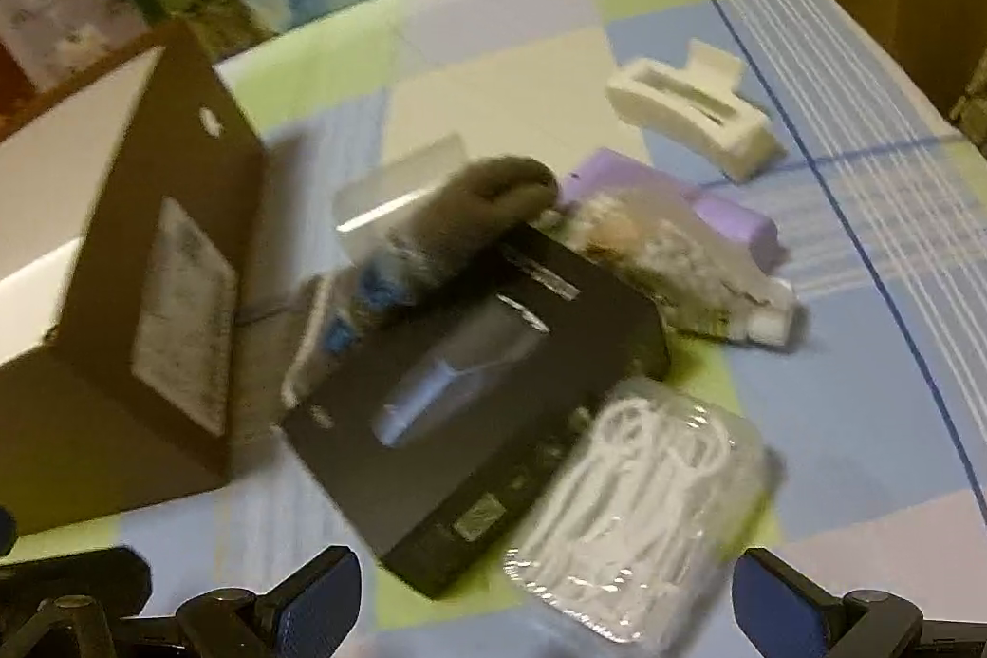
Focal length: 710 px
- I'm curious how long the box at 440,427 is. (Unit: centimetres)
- 12.4 cm
